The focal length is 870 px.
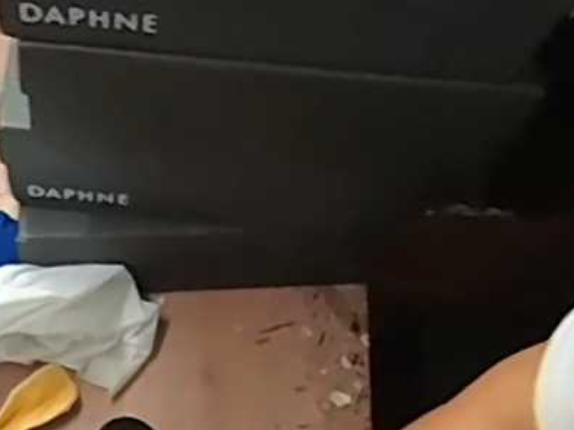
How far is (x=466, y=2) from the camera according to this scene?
469mm

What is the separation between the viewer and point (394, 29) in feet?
1.588

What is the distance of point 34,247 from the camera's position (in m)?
0.633

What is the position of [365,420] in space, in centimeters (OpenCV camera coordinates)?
(6.2, 16.4, 69.4)

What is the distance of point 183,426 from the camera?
65.0 centimetres

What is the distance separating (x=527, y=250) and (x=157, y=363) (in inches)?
27.37

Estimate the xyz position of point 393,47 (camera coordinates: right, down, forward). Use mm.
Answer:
(55, -89, 495)

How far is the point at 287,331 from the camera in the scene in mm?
722

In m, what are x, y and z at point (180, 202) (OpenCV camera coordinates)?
(-0.077, -0.009, 0.634)

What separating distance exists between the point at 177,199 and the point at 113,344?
0.133 m

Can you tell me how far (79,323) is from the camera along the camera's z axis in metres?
0.665

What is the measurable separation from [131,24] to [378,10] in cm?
12.9

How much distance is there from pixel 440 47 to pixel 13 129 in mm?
268

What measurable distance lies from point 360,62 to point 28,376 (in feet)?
1.160

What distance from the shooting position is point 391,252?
1.147 m

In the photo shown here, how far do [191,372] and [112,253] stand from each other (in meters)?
0.116

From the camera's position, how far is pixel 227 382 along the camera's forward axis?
2.264 feet

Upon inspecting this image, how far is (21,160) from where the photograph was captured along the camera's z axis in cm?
58.7
